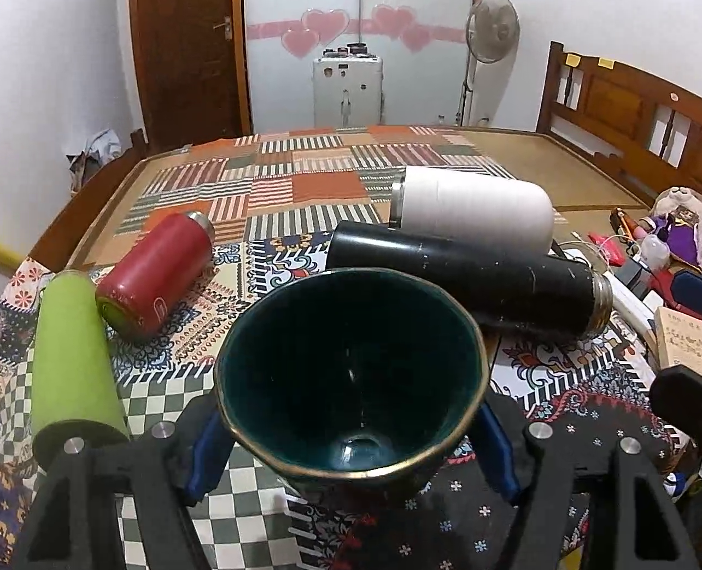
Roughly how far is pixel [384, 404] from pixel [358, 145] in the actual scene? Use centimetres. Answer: 108.9 centimetres.
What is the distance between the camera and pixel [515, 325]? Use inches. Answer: 8.2 inches.
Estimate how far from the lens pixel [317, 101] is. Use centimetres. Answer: 158.8 centimetres.
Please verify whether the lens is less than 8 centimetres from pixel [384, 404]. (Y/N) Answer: N.
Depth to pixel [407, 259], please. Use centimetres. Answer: 21.0 centimetres.
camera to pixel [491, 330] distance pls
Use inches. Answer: 9.3 inches.
